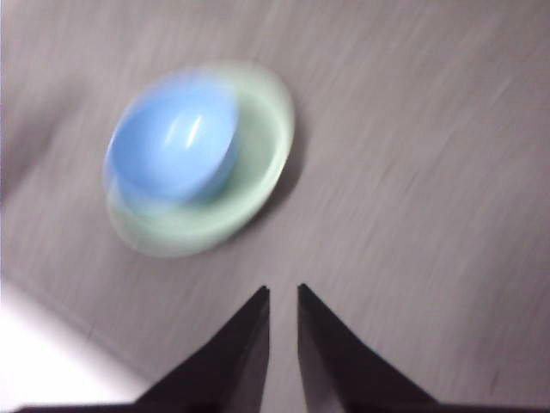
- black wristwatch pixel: no black wristwatch visible
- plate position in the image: (x=259, y=163)
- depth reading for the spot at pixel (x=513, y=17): 413 mm
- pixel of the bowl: (x=174, y=144)
